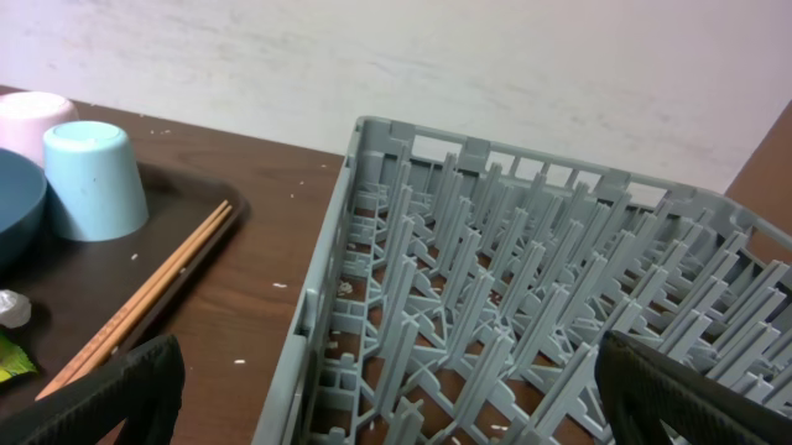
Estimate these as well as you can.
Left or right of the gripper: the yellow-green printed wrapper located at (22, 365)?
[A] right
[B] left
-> [B] left
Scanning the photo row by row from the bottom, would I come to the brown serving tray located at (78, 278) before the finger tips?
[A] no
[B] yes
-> [A] no
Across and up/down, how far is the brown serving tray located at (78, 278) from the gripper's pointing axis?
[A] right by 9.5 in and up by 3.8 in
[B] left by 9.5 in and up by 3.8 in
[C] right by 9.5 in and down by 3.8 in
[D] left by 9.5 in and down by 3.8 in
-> [D] left by 9.5 in and down by 3.8 in
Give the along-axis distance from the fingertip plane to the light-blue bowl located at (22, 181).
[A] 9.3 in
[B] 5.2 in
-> [A] 9.3 in
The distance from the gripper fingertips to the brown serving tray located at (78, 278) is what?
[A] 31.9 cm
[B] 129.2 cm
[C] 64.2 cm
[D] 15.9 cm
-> [A] 31.9 cm
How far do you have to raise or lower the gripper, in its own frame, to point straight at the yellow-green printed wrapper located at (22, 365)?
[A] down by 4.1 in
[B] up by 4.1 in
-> [A] down by 4.1 in
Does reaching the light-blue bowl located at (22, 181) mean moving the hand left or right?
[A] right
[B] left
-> [B] left
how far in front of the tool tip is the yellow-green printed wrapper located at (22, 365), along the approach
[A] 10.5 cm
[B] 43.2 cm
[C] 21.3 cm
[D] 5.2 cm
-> [A] 10.5 cm
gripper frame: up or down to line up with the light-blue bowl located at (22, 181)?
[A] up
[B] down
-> [B] down
